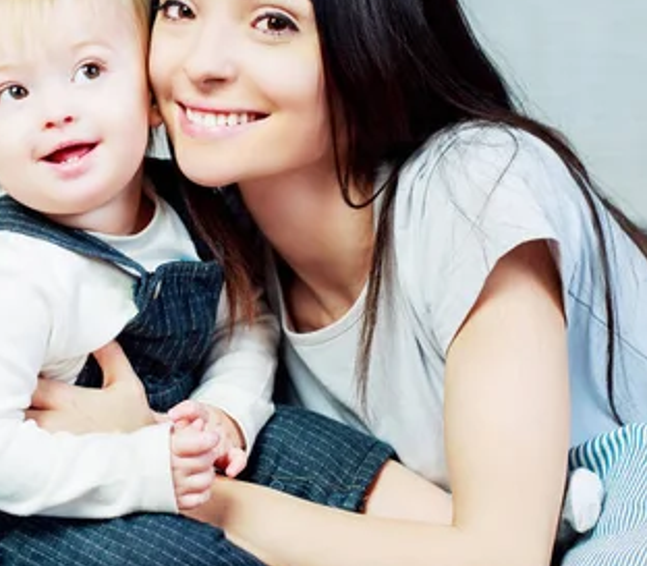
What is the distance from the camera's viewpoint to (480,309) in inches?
52.7

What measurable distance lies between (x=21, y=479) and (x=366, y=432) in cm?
41

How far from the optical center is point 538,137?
1431mm

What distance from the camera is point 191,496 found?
1269 millimetres

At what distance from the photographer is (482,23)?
10.8ft

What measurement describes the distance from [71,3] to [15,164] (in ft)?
0.44

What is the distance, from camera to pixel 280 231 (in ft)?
4.89

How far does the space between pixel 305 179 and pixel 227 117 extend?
0.39 ft

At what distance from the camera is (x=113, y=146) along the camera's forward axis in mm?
1336

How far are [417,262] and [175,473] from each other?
0.28 meters

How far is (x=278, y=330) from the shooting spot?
155 cm

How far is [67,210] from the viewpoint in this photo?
1.33 meters

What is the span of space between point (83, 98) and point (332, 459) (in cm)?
37

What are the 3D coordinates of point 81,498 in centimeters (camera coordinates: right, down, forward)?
(-18, 16, 125)

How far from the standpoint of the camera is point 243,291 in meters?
1.48

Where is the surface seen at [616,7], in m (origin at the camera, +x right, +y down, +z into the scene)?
(0.58, -0.54, 3.29)

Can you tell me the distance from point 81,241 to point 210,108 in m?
0.15

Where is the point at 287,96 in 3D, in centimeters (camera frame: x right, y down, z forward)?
(-3, -15, 136)
